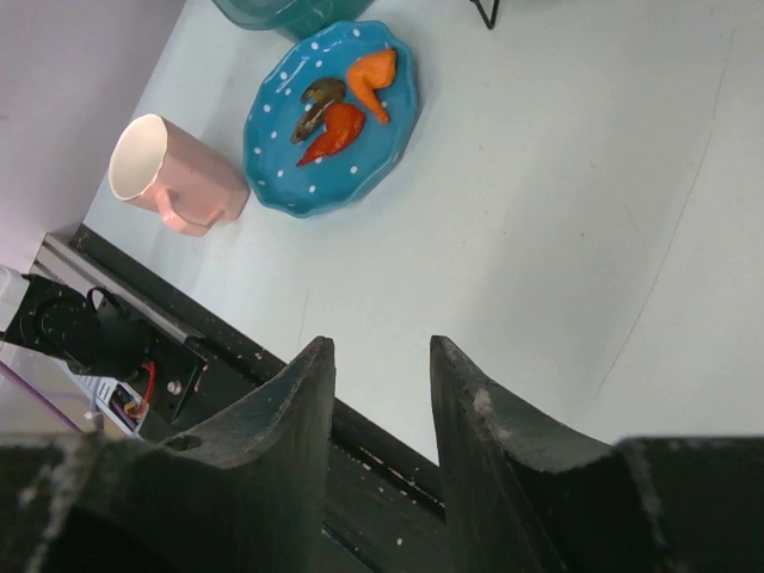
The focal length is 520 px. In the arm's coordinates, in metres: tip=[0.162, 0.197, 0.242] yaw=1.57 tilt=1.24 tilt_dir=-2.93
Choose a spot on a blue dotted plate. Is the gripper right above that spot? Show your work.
Blue dotted plate: pixel (307, 190)
Going straight down, the gripper lands at: (564, 402)
Gap right in the picture ≈ -0.211 m
Gap up in the picture ≈ 0.202 m
Picture right, in the arm's axes = (cos(yaw), sin(yaw)) = (cos(1.57), sin(1.57)) = (0.001, 1.000)
Picture up, in the arm's axes = (-sin(yaw), cos(yaw)) = (-1.000, 0.001)
Move = gap right · picture right + gap up · picture up = -0.211 · (0.001, 1.000) + 0.202 · (-1.000, 0.001) = (-0.202, -0.211) m
New position = tip + move = (0.162, 0.197) + (-0.202, -0.211) = (-0.040, -0.014) m
Distance to move = √((-0.202)² + (-0.211)²) = 0.292 m
Lined up (within 0.02 m)? 0.292 ≥ 0.02, so no
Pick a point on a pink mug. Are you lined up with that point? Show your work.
Pink mug: pixel (173, 178)
Going straight down, the gripper lands at: (564, 402)
Gap right in the picture ≈ -0.288 m
Gap up in the picture ≈ 0.195 m
Picture right, in the arm's axes = (cos(yaw), sin(yaw)) = (cos(1.57), sin(1.57)) = (0.001, 1.000)
Picture up, in the arm's axes = (-sin(yaw), cos(yaw)) = (-1.000, 0.001)
Move = gap right · picture right + gap up · picture up = -0.288 · (0.001, 1.000) + 0.195 · (-1.000, 0.001) = (-0.195, -0.288) m
New position = tip + move = (0.162, 0.197) + (-0.195, -0.288) = (-0.033, -0.091) m
Distance to move = √((-0.195)² + (-0.288)²) = 0.348 m
Lined up (within 0.02 m)? 0.348 ≥ 0.02, so no
